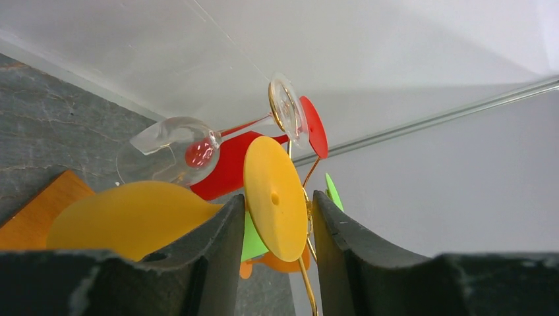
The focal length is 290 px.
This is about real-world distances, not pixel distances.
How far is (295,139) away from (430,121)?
829mm

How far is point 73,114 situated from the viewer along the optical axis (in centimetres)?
42.9

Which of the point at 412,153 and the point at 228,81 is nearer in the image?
the point at 228,81

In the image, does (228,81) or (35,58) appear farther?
(228,81)

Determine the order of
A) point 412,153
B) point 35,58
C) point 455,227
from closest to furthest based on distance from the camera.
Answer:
1. point 35,58
2. point 455,227
3. point 412,153

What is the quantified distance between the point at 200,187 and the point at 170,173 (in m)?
0.098

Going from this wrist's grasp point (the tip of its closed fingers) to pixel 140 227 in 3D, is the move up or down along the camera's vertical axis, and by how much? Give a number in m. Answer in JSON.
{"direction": "down", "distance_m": 0.025}

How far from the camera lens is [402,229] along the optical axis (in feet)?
2.934

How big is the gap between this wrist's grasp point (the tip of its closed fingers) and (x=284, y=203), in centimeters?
2.6

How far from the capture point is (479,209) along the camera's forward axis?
32.50 inches

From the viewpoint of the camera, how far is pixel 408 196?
911 millimetres

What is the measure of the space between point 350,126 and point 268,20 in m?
0.518

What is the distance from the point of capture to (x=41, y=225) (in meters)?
0.333

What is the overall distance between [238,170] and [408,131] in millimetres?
777

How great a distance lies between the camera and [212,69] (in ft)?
1.733

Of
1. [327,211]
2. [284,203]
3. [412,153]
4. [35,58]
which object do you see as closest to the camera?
[327,211]

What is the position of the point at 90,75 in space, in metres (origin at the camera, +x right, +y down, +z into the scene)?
(-0.324, -0.140, 0.473)

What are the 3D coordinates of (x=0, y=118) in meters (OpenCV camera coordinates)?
(-0.346, -0.050, 0.345)

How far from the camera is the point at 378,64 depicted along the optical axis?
0.614 m

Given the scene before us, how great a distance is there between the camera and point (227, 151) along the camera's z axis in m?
0.342

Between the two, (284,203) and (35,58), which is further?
(35,58)

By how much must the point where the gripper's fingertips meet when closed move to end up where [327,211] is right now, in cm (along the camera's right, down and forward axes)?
(1.8, 0.1, -4.2)

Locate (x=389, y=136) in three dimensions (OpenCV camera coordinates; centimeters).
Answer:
(36.1, -7.6, 96.9)

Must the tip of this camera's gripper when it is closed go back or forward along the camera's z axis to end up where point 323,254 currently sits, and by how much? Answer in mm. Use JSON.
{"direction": "back", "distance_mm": 51}

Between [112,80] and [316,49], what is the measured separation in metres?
0.373

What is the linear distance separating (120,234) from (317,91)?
0.565m

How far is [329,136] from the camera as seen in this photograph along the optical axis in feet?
3.089
